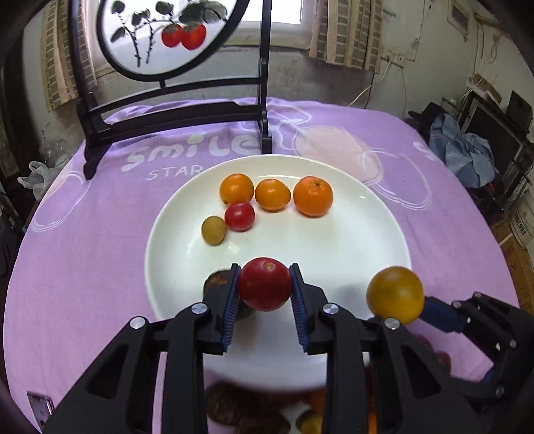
Determine whether the round painted screen or the white plate is closer to the camera.
Comparing the round painted screen with the white plate, the nearer to the camera is the white plate.

how wide the small yellow-green fruit is, in millimeters? Roughly is fine.
The span of the small yellow-green fruit from edge to edge is 26 mm.

Camera distance of the small red tomato, in millimeters? Roughly is fine.
The estimated depth of the small red tomato from the camera is 201 mm.

